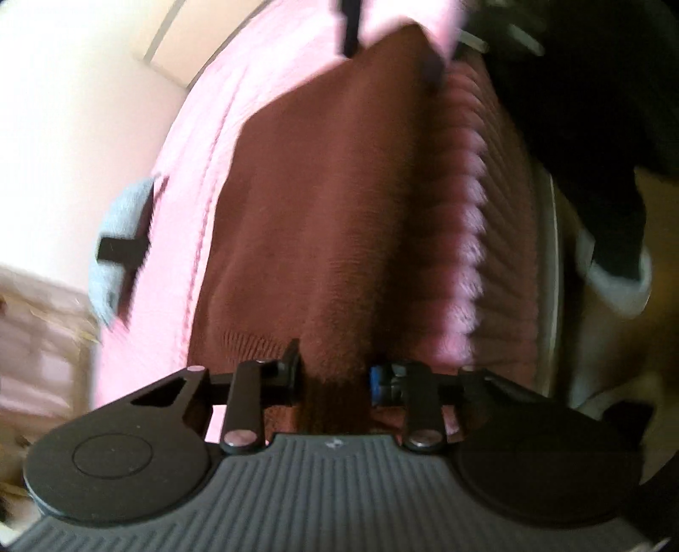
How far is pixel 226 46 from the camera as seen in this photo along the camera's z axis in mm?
1116

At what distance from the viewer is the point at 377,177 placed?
135 millimetres

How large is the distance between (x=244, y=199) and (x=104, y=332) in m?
1.29

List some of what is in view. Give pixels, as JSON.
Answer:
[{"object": "folded brown knit garment", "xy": [323, 204]}, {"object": "pink bed", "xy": [204, 128]}]

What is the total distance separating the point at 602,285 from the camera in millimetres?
402

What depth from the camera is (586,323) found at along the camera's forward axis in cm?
45.0

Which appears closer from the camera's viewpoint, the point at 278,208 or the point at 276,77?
the point at 278,208

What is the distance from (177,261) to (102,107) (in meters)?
1.38

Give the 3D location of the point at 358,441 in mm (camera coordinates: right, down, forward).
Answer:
(5, 37, 62)

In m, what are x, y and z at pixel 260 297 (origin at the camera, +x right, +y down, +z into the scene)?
(-0.052, 0.018, 0.219)

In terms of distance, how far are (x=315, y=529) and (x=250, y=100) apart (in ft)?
1.87

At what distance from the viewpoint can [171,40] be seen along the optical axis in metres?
1.11

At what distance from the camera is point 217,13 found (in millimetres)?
964

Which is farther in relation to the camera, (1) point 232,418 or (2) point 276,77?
(2) point 276,77

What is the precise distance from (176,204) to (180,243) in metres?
0.16

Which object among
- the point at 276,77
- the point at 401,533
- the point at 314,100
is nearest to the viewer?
the point at 401,533

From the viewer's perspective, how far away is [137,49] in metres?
1.16

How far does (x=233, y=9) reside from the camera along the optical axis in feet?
3.10
